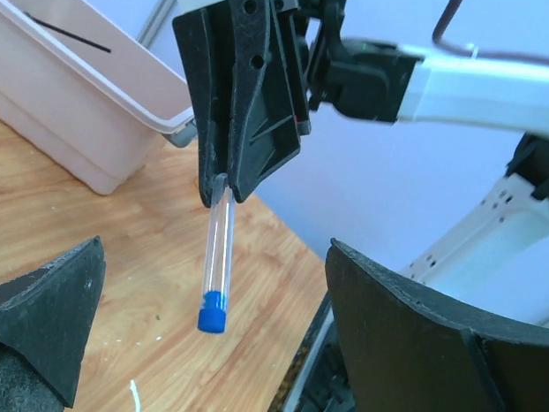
Question: Is the gripper to the left of the pink bin at pixel <92, 103> in the image?
Answer: nope

Question: What side-to-side motion aligns the claw with the blue cap at pixel <211, 319>? Reply in plain English.
Answer: Approximately 0.2 centimeters to the left.

Question: how far forward along the approach axis is the pink bin at pixel <92, 103> relative to the finger tips
Reply in plain English.
Answer: 28.0 centimeters or so.

Question: Find the distance between the tiny blue-capped tube at pixel <216, 278> and the camera. Reply in plain English.
Answer: I'd estimate 17.7 centimeters.

